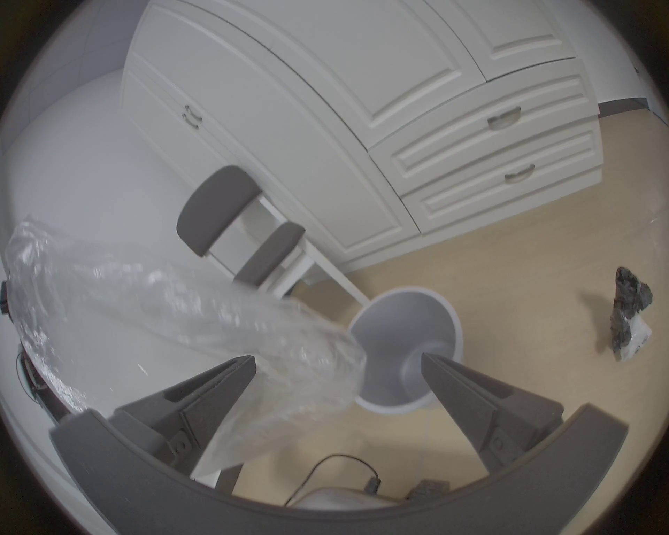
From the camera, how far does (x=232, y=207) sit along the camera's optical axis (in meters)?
0.64

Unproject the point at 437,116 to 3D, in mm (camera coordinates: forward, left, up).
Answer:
(343, -269, 396)

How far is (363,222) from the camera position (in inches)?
27.28

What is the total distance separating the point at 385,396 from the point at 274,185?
77.1cm

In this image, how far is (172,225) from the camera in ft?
2.57

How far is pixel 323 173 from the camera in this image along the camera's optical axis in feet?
1.91

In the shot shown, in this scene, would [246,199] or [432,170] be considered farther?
[246,199]

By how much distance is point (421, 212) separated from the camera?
58.5 cm

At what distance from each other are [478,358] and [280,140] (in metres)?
0.86

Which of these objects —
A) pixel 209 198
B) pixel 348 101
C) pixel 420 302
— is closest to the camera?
pixel 420 302

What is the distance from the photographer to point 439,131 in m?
0.37

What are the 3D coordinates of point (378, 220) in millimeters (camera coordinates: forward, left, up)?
(669, -170, 182)

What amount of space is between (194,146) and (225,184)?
0.29 m

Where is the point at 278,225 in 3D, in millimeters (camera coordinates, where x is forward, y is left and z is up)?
(827, 266, 202)

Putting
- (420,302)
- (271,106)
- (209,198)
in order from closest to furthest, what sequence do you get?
(420,302)
(271,106)
(209,198)

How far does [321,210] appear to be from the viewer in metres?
0.70

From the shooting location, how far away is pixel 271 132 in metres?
0.50

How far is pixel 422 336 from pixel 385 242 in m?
0.43

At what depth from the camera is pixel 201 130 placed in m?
0.52

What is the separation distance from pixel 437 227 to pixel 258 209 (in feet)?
2.51

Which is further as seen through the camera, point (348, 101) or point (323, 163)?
point (323, 163)

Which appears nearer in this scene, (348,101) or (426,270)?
(348,101)

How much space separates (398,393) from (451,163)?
0.64 meters
